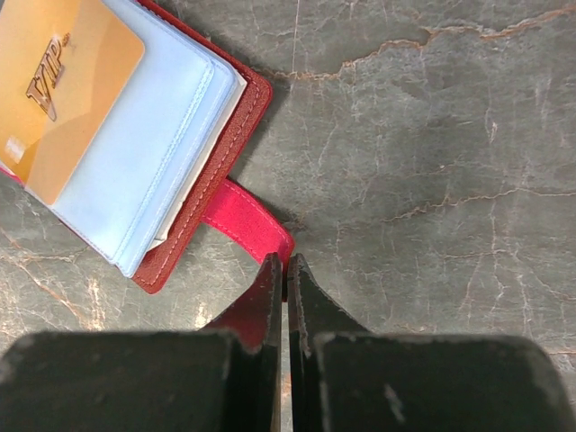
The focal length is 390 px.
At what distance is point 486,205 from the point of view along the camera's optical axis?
14.1 cm

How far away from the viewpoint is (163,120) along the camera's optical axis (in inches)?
5.47

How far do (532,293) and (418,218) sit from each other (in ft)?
0.175

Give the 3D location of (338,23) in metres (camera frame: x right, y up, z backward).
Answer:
(0.017, 0.065, -0.130)

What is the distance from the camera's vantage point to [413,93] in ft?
0.436

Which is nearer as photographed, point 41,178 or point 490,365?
point 490,365

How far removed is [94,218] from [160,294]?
51 mm

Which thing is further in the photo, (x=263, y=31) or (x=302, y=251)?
(x=302, y=251)

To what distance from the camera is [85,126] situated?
150mm

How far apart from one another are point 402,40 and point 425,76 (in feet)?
0.046

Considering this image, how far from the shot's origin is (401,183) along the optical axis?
145mm

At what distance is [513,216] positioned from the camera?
0.460 feet

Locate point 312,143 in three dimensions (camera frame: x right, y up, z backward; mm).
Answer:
(9, 27, -147)

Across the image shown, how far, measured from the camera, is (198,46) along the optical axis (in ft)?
0.429

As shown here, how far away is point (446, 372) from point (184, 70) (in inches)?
5.02

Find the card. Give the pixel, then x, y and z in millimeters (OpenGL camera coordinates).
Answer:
[46, 90], at (-93, 49, -150)

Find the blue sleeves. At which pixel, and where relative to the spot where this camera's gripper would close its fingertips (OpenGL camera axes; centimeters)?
(154,135), offset (-4.8, 4.7, 0.8)

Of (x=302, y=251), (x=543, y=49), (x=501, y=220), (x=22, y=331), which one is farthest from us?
(x=22, y=331)

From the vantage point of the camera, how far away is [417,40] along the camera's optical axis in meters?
0.127
